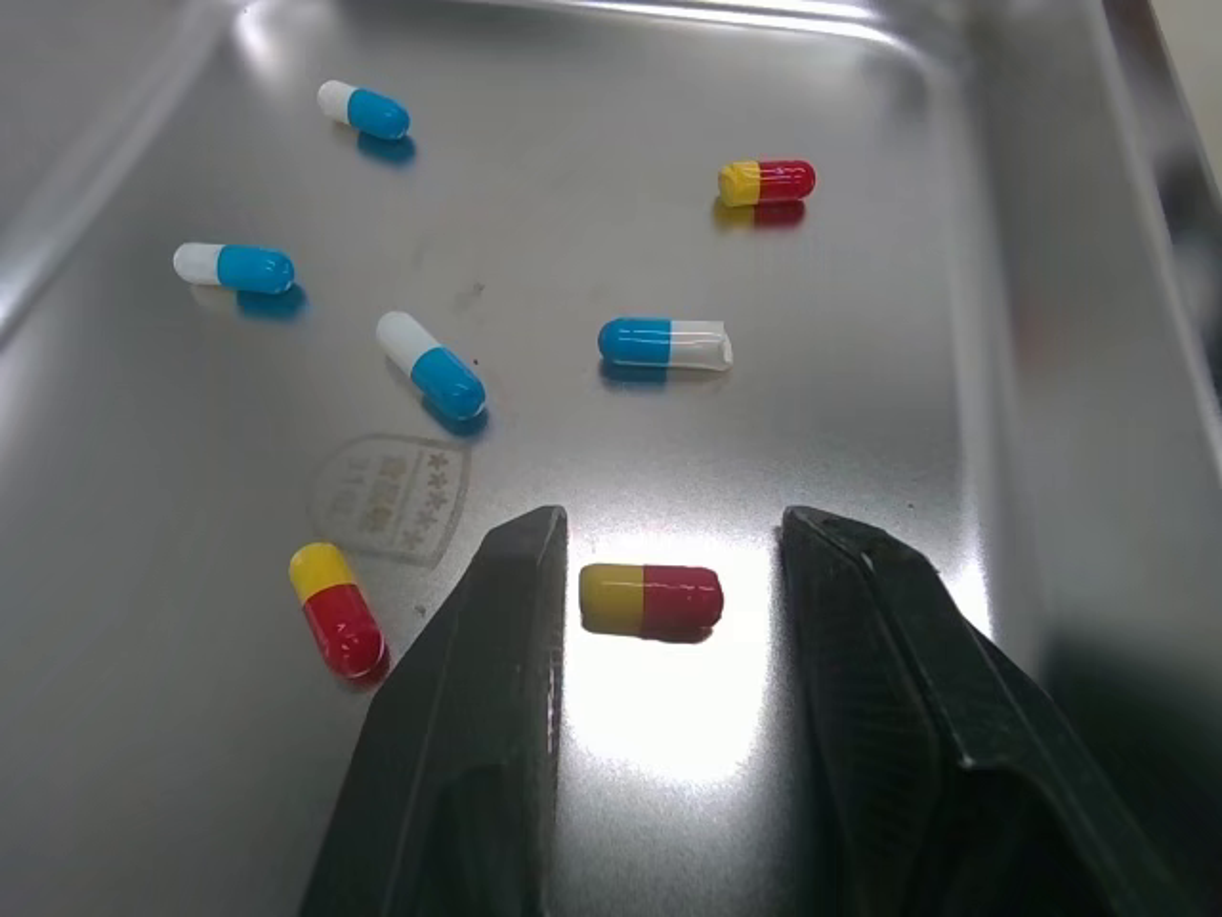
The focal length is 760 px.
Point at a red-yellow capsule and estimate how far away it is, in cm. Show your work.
Location: (650, 600)
Endpoints: (578, 601), (721, 605)
Size in pixels = √((721 - 578)² + (605 - 601)²) = 143 px
Real size ≈ 1.9 cm
Distance = focal length × real size / size in pixels = 760 × 1.9 / 143 = 10.1 cm
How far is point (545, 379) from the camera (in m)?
0.119
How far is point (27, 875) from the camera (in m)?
0.084
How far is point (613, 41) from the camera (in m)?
0.164
